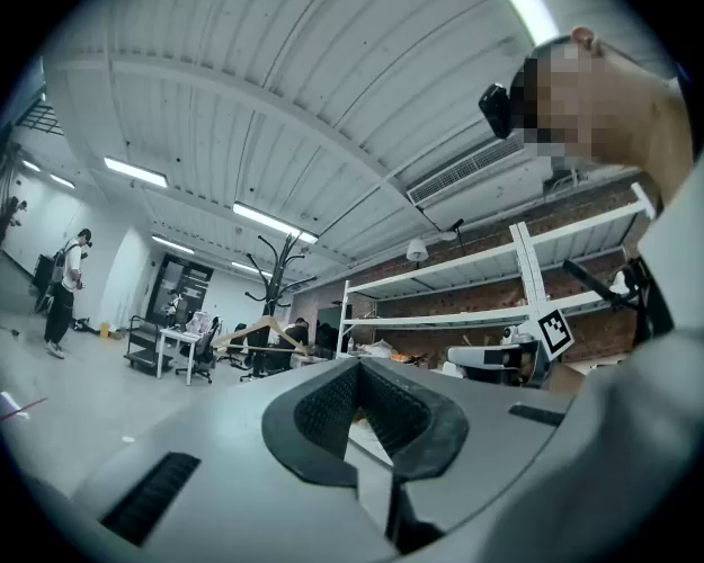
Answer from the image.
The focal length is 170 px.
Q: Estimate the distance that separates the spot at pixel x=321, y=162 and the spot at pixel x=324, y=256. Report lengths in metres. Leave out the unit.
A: 1.936
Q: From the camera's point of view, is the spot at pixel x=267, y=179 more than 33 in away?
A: Yes
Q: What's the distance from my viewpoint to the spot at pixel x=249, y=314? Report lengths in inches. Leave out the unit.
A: 199.8
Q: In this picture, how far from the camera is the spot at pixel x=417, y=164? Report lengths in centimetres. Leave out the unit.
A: 147.4
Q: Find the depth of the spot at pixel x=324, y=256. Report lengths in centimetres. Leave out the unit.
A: 335.3
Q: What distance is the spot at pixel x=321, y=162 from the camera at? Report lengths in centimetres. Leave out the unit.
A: 158.9
